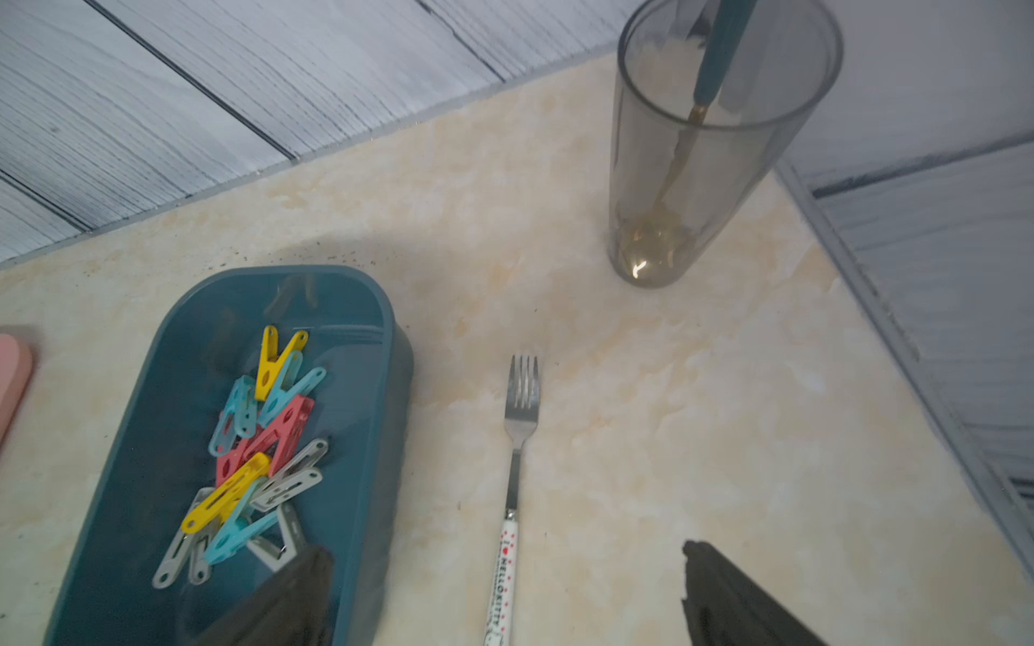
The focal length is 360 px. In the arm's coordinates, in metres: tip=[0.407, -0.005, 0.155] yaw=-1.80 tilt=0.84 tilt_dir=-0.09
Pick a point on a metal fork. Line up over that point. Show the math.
Metal fork: pixel (520, 402)
Spot straight below the gripper: (546, 510)
Offset right in the picture ≈ -0.017 m
Offset up in the picture ≈ 0.063 m
Picture right, in the arm's axes = (cos(yaw), sin(yaw)) = (cos(-1.80), sin(-1.80)) = (-0.227, -0.974)
Picture up, in the arm's axes = (-sin(yaw), cos(yaw)) = (0.974, -0.227)
Move = offset right × picture right + offset up × picture up = -0.017 × (-0.227, -0.974) + 0.063 × (0.974, -0.227) = (0.065, 0.002) m
Target = tip + move = (0.407, -0.005) + (0.065, 0.002) = (0.472, -0.003) m
Distance to move = √(0.065² + 0.002²) = 0.065 m
Lined up before the move (within 0.02 m)? 0.065 ≥ 0.02, so no
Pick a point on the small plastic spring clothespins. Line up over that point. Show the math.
Small plastic spring clothespins: pixel (253, 447)
Spot straight below the gripper: (546, 510)
Offset right in the picture ≈ -0.211 m
Offset up in the picture ≈ 0.036 m
Picture right, in the arm's axes = (cos(yaw), sin(yaw)) = (cos(-1.80), sin(-1.80)) = (-0.227, -0.974)
Picture up, in the arm's axes = (-sin(yaw), cos(yaw)) = (0.974, -0.227)
Move = offset right × picture right + offset up × picture up = -0.211 × (-0.227, -0.974) + 0.036 × (0.974, -0.227) = (0.083, 0.197) m
Target = tip + move = (0.407, -0.005) + (0.083, 0.197) = (0.490, 0.192) m
Distance to move = √(0.083² + 0.197²) = 0.214 m
Lined up before the move (within 0.02 m)? 0.214 ≥ 0.02, so no
